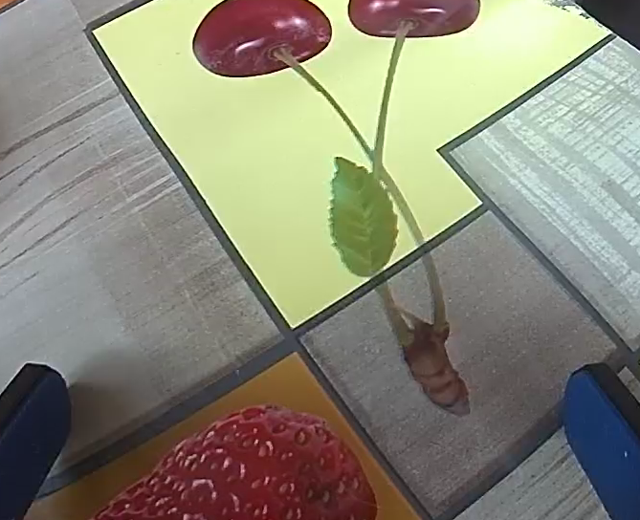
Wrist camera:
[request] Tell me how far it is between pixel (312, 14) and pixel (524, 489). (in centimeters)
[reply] Approximately 13.6 cm.
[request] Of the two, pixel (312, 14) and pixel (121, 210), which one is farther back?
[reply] Pixel (312, 14) lies farther out.
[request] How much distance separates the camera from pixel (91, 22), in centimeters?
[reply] It's about 16.5 cm away.
